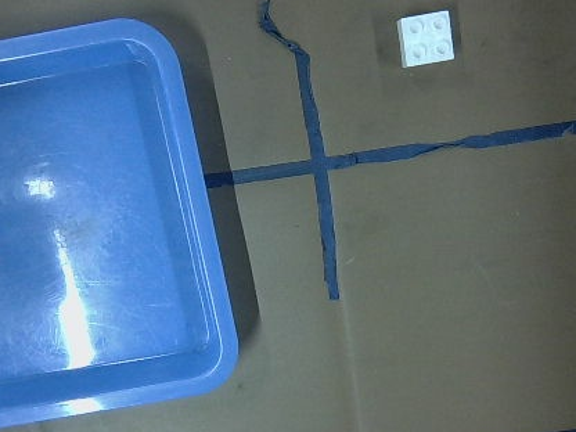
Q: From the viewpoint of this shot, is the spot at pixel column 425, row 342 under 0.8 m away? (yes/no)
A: yes
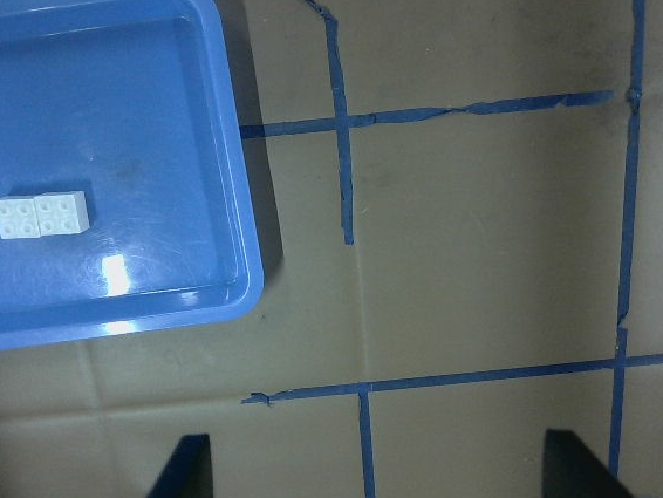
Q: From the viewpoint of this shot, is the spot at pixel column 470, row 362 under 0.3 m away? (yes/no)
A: no
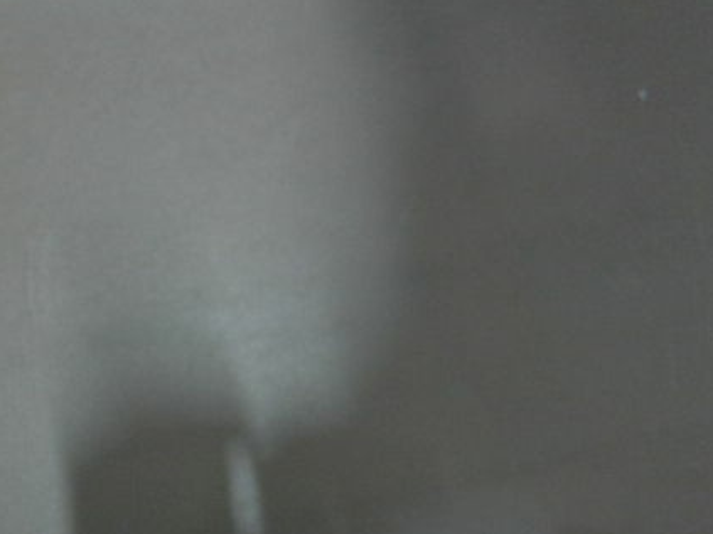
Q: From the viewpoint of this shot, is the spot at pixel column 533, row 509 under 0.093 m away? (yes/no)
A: no
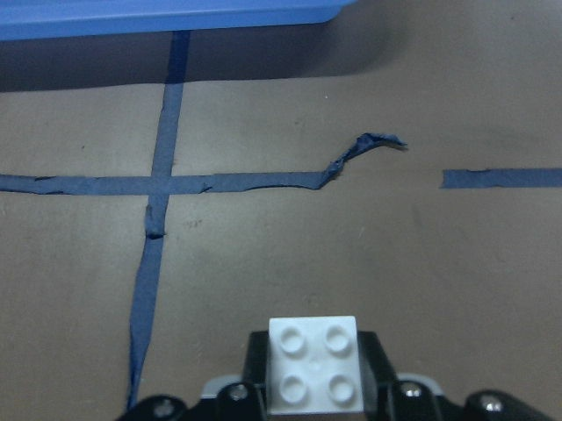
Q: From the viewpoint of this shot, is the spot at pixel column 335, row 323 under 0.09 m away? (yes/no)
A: no
